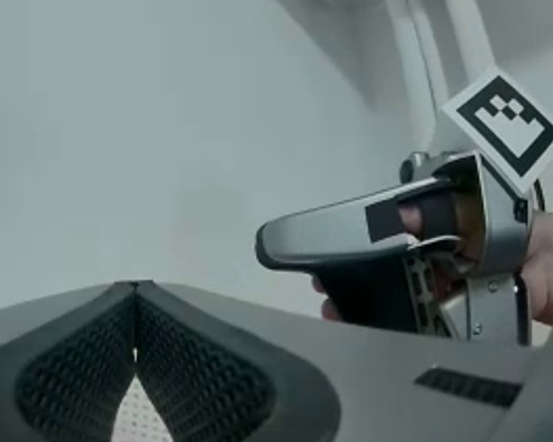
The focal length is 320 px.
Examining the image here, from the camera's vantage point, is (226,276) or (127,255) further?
(226,276)

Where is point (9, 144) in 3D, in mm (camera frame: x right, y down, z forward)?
(-541, -134, 486)

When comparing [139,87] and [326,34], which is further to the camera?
[326,34]

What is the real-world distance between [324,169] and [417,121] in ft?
1.073

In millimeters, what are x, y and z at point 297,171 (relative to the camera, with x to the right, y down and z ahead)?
(68, -151, 1041)

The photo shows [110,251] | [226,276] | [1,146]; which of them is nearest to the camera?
[1,146]

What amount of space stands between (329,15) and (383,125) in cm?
49.4

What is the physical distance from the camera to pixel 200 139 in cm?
80.0

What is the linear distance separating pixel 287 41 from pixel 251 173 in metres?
0.495

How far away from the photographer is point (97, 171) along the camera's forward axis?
0.626m

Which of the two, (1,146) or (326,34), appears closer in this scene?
(1,146)

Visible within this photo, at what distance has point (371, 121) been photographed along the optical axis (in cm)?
132.6

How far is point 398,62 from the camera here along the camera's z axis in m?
1.268

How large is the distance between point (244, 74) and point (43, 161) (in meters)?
0.628

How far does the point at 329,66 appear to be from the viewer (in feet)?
3.790

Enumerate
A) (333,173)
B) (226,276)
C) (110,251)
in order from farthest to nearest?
(333,173) → (226,276) → (110,251)

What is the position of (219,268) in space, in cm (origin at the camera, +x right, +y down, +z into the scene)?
(-14.4, 12.7, 86.6)

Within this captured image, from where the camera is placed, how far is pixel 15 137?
49.3 cm

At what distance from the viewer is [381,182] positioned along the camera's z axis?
1.371 meters

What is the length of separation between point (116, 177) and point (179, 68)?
34.5 centimetres

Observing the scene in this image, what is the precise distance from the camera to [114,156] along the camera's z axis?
649 mm

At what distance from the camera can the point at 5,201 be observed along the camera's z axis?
1.625 ft

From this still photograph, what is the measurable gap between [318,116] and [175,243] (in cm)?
65.7
